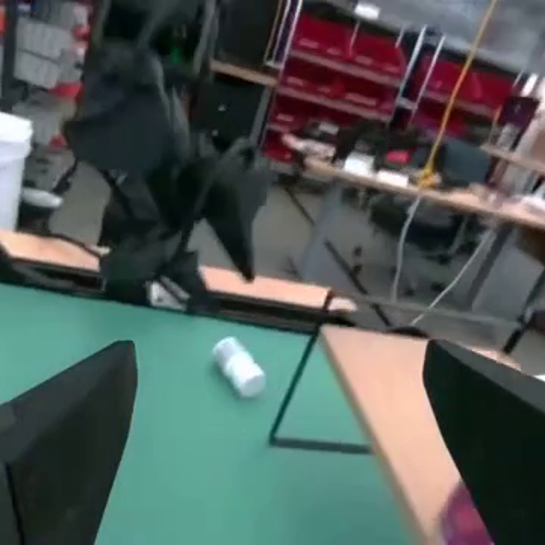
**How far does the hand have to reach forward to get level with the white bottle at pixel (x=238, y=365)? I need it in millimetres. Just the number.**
382

